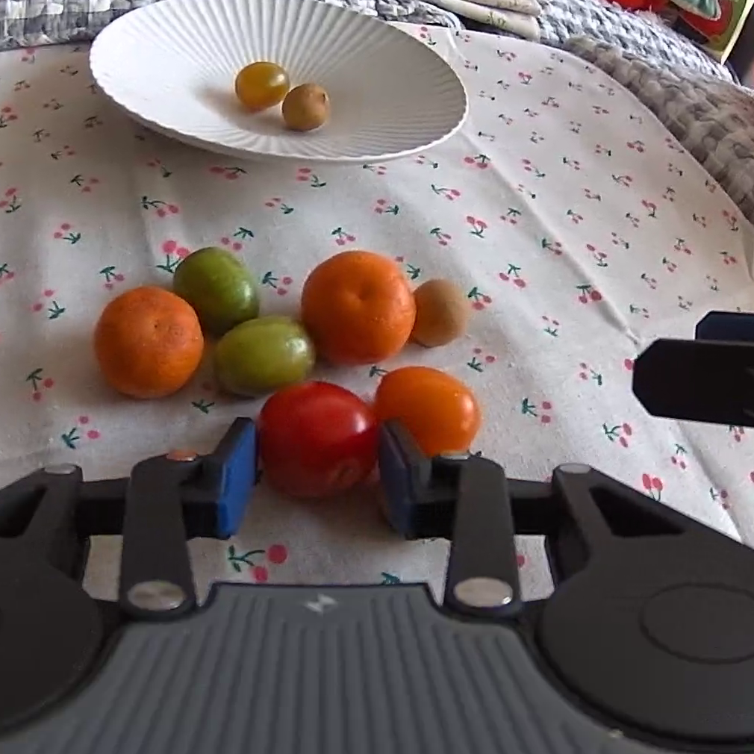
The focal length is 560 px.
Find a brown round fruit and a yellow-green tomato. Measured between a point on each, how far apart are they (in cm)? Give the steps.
Brown round fruit: pixel (307, 104), depth ~ 29.1 cm
Yellow-green tomato: pixel (266, 353), depth ~ 18.3 cm
Offset in the image plane ~ 12.5 cm
Depth offset = 29.1 - 18.3 = 10.8 cm
Straight-line distance = sqrt(offset in the image plane**2 + depth offset**2) = sqrt(12.5**2 + 10.8**2) = 16.5 cm
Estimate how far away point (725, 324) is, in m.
0.142
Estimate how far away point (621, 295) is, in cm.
26.9
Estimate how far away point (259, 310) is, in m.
0.222
